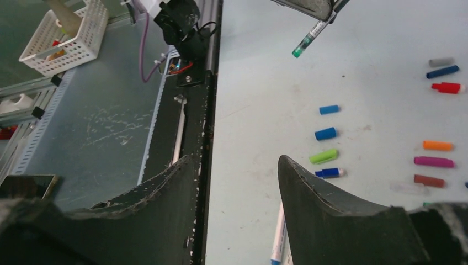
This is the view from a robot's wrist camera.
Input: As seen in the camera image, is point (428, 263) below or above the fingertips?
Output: Below.
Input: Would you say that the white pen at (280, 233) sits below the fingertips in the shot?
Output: Yep.
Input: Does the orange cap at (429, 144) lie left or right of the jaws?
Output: right
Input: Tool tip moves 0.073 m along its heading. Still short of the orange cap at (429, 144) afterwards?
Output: Yep.
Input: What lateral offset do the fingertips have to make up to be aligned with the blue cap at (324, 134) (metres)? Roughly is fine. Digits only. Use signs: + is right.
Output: +0.14
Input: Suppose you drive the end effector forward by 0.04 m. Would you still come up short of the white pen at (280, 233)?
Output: Nope.
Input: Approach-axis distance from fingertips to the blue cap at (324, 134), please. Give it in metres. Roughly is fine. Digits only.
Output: 0.16
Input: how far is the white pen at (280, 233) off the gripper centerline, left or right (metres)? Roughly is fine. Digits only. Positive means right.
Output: +0.06
